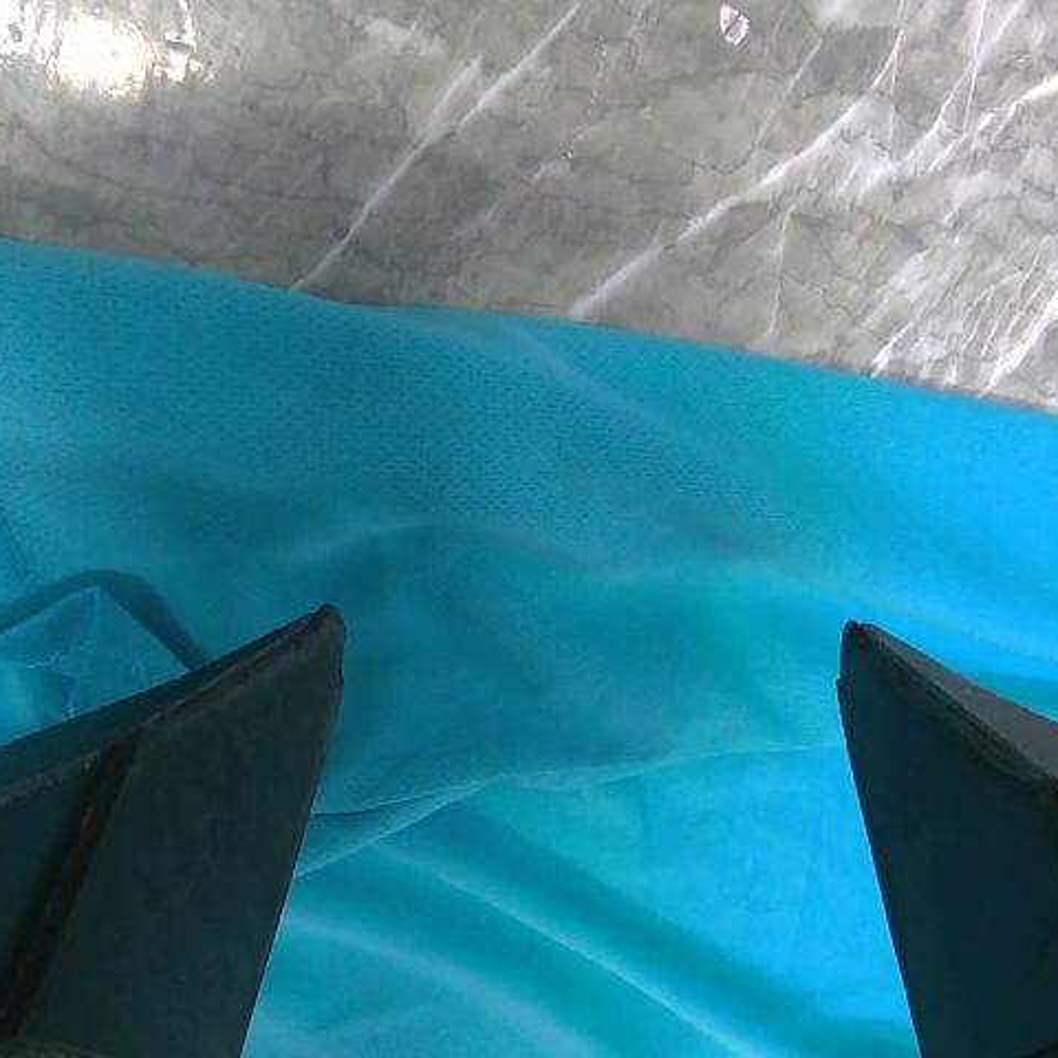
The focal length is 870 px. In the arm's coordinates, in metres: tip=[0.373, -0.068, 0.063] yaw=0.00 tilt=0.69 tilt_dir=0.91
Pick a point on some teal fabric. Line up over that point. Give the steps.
Teal fabric: pixel (598, 549)
Where the gripper would land: (502, 548)
Gap right in the image ≈ 0.023 m
Gap up in the image ≈ -0.004 m
Image right, in the arm's axes = (cos(yaw), sin(yaw)) = (cos(0.00), sin(0.00)) = (1.000, 0.000)
Image up, in the arm's axes = (-sin(yaw), cos(yaw)) = (0.000, 1.000)
Move = gap right * image right + gap up * image up = 0.023 * (1.000, 0.000) + (-0.004) * (0.000, 1.000) = (0.023, -0.004) m
Goal = tip + move = (0.373, -0.068) + (0.023, -0.004) = (0.396, -0.072) m
Distance to move = sqrt(0.023^2 + (-0.004)^2) = 0.023 m
Lined up to begin with (within 0.02 m)? 0.023 >= 0.02, so no
